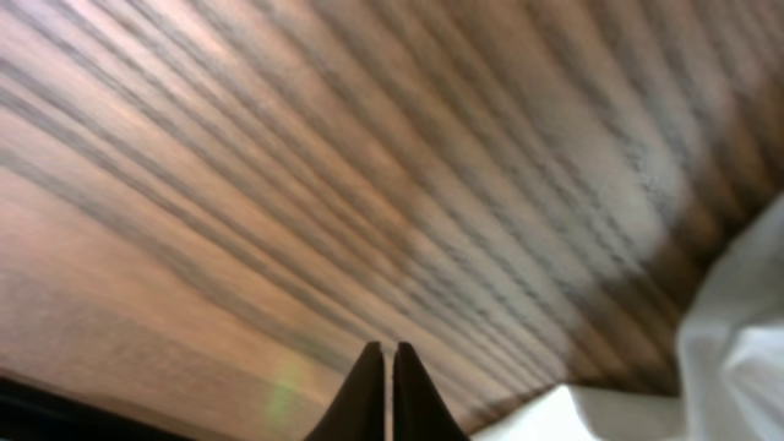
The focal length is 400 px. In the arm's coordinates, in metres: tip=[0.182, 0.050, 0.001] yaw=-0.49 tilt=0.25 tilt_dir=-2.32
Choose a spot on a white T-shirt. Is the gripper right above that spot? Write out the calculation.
White T-shirt: pixel (735, 343)
Where the gripper would land: (393, 307)
Gap right in the image: about 0.089 m
Gap up in the image: about -0.001 m
Image right, in the arm's axes = (cos(yaw), sin(yaw)) = (cos(-0.49), sin(-0.49)) = (0.882, -0.471)
Image up, in the arm's axes = (-sin(yaw), cos(yaw)) = (0.471, 0.882)
Move = gap right * image right + gap up * image up = 0.089 * (0.882, -0.471) + (-0.001) * (0.471, 0.882) = (0.078, -0.043) m
Target = tip + move = (0.182, 0.050) + (0.078, -0.043) = (0.260, 0.007) m
Distance to move = sqrt(0.078^2 + (-0.043)^2) = 0.089 m
Lined up (within 0.02 m)? 0.089 >= 0.02, so no
